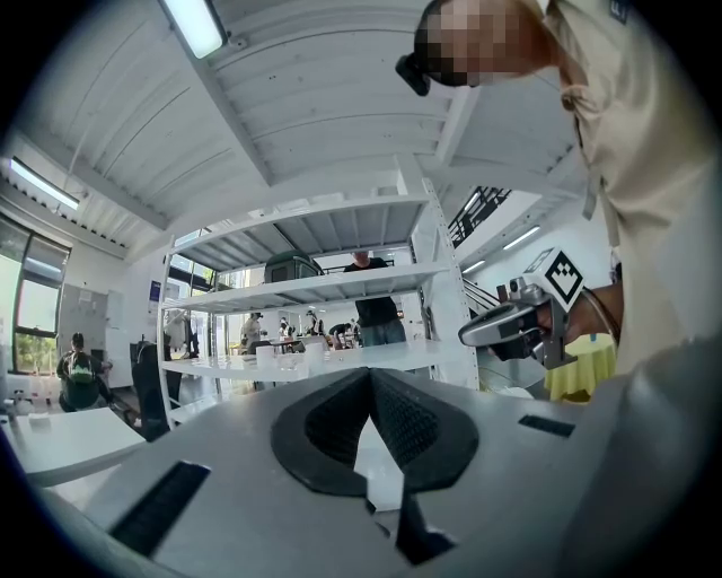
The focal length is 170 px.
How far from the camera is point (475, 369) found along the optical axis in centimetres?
66.3

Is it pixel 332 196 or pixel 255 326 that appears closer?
pixel 332 196

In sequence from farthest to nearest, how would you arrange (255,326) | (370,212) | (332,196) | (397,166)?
1. (255,326)
2. (332,196)
3. (397,166)
4. (370,212)

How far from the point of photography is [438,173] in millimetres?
1561

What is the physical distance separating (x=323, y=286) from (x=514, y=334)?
0.727 m

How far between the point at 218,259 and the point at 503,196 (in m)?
5.427

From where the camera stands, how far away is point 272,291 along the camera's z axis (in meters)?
0.775

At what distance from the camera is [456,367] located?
106.5 centimetres

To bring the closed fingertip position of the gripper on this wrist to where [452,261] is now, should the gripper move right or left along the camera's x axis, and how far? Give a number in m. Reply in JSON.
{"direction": "right", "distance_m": 0.427}

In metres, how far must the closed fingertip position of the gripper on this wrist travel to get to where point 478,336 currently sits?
0.197

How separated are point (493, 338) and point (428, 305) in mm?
1096

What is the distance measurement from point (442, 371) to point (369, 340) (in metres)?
0.690

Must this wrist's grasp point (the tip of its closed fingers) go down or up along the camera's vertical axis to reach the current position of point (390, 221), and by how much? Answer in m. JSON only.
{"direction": "up", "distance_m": 0.522}

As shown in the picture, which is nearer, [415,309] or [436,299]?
[436,299]

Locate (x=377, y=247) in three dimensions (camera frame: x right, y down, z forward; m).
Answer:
(0.110, -0.360, 1.461)

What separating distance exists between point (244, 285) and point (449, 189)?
7702 millimetres

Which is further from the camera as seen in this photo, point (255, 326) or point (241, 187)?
point (255, 326)

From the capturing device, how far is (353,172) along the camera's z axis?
1.589 meters

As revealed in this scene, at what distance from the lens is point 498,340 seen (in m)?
0.204

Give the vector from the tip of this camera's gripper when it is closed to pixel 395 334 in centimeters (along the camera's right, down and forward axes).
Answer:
(28.0, 37.7, 144.5)

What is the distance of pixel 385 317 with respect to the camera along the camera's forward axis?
1560mm

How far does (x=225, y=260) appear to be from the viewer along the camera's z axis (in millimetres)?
1262

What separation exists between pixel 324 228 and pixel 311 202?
284.3 centimetres

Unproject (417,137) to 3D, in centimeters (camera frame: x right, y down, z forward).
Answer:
(53.9, -154.2, 134.9)

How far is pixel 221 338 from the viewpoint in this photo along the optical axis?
4.658 meters

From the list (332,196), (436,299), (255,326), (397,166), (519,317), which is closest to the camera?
(519,317)

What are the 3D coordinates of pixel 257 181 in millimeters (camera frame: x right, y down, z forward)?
(-1102, -1114, 1418)
